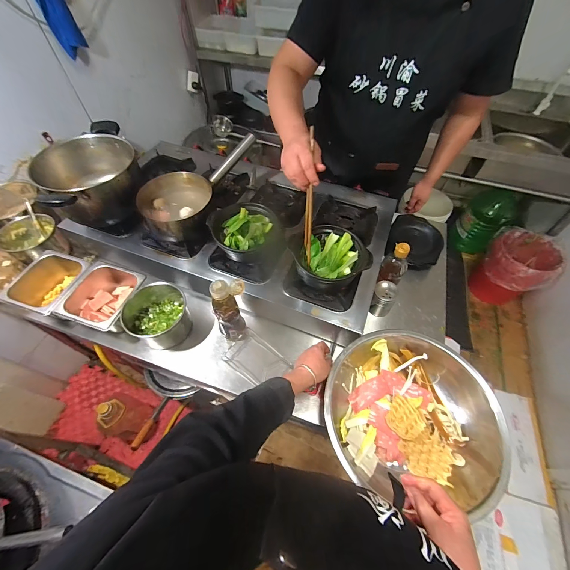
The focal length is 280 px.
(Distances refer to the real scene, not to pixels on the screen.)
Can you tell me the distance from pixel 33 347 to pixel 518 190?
7.946ft

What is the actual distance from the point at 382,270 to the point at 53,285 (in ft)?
3.089

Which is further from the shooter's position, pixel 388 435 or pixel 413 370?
pixel 413 370

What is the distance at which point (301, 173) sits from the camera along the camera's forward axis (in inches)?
24.11

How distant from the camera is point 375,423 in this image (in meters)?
0.609

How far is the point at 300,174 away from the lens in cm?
61.4

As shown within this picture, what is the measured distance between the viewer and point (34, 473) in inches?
26.06

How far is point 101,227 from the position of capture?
76.9 centimetres

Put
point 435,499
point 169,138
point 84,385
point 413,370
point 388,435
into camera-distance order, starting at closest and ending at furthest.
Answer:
point 435,499 < point 388,435 < point 413,370 < point 84,385 < point 169,138

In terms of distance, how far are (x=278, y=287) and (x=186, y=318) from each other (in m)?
0.264

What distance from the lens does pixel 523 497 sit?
3.776ft

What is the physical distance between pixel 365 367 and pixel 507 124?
5.490 ft

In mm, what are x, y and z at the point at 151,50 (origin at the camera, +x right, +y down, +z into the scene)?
(-627, -1100, 1296)

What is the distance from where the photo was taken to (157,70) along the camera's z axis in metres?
1.359

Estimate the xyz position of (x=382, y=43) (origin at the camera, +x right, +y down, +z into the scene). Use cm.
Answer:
(24.1, -59.3, 67.9)

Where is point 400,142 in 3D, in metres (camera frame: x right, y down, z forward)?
(0.348, -0.430, 0.831)

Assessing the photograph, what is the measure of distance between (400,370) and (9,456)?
97.6 centimetres

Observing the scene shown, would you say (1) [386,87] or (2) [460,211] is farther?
(2) [460,211]

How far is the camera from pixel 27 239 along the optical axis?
879 mm

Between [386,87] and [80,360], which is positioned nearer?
[386,87]

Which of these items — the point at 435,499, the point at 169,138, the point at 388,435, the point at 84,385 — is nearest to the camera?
the point at 435,499

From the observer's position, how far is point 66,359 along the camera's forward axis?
125.6 cm

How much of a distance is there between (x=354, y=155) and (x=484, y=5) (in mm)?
403
